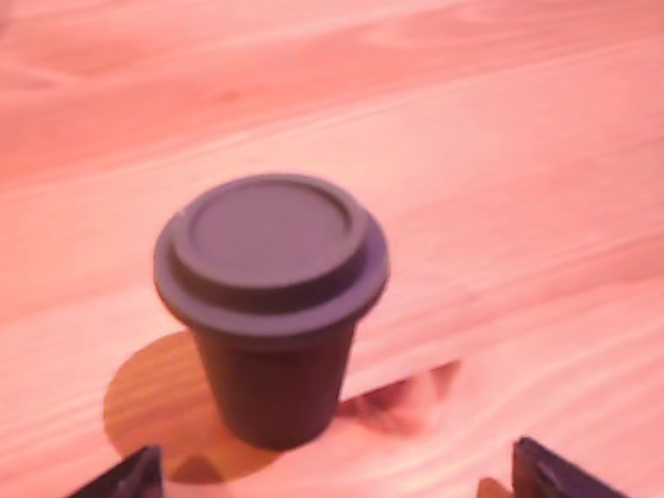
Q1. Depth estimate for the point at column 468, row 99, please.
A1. Approximately 23.4 centimeters.

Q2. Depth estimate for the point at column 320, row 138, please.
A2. Approximately 21.7 centimeters.

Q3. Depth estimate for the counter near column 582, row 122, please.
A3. Approximately 22.5 centimeters.

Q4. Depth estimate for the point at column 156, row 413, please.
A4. Approximately 14.5 centimeters.

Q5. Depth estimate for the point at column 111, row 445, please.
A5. Approximately 13.9 centimeters.

